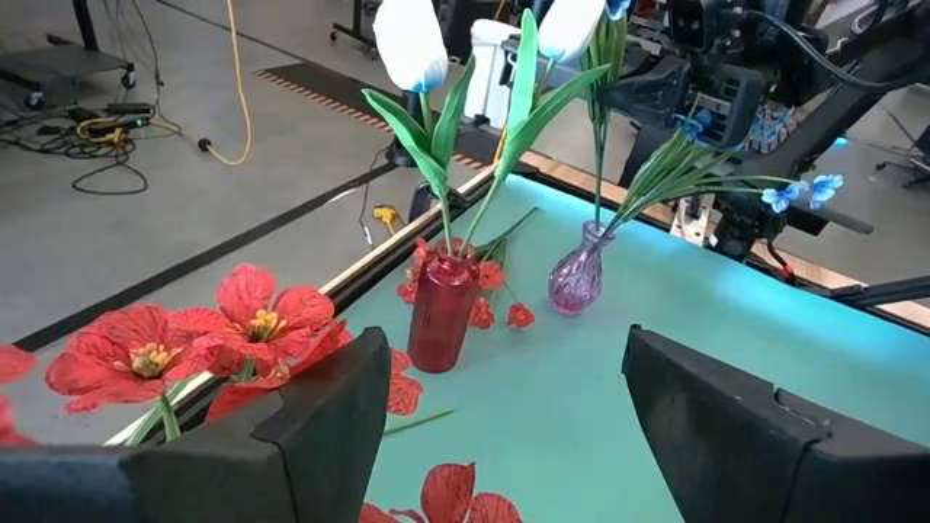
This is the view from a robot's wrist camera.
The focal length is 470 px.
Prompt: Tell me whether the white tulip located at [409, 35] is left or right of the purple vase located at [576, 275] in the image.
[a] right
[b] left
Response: [b]

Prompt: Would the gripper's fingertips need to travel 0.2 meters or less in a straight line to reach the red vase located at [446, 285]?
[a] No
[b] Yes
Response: [a]

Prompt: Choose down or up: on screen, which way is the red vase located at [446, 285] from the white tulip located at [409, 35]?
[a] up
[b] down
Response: [b]

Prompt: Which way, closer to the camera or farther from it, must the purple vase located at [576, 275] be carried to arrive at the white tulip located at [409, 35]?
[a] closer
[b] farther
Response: [a]

